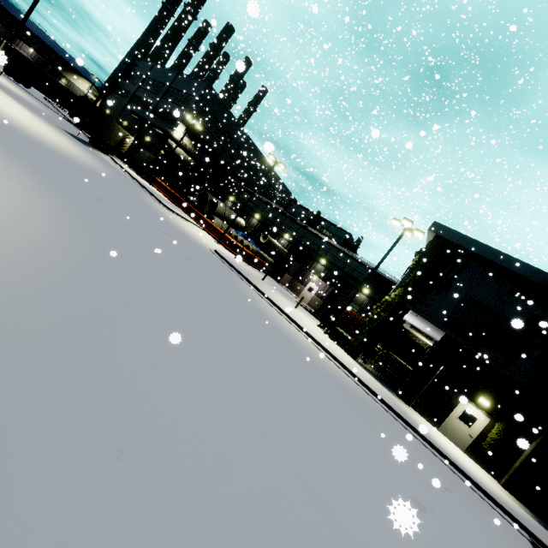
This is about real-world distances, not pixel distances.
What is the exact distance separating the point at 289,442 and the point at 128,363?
3396mm

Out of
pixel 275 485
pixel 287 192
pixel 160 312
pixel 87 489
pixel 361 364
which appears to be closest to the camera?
pixel 87 489

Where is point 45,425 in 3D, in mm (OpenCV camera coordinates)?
(-2276, 1516, 2732)

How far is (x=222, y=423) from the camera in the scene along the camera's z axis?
4.52 metres

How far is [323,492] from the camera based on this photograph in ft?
15.4

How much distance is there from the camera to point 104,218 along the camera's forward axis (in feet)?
33.2

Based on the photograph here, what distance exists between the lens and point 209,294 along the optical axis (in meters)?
10.6

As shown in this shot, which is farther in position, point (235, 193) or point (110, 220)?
point (235, 193)

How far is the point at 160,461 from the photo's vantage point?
10.6 ft

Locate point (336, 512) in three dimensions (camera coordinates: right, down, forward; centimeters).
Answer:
(101, 388, 446)

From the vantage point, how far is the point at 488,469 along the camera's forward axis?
14.7 m

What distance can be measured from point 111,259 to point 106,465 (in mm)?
5750

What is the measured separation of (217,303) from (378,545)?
7.68 m

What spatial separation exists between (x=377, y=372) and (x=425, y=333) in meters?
6.59

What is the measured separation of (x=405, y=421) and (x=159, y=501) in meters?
13.3

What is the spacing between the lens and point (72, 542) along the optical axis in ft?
7.06

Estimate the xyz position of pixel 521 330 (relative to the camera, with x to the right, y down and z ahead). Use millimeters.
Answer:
(14207, 3225, 15758)

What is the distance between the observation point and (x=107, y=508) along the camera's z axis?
2486 mm

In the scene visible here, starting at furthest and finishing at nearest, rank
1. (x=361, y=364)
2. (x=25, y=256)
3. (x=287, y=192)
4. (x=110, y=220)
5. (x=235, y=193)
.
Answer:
1. (x=287, y=192)
2. (x=235, y=193)
3. (x=361, y=364)
4. (x=110, y=220)
5. (x=25, y=256)

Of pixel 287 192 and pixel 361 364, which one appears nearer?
pixel 361 364

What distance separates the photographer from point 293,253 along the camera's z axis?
34.0 m

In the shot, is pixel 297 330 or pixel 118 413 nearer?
pixel 118 413

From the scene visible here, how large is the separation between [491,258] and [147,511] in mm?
19864
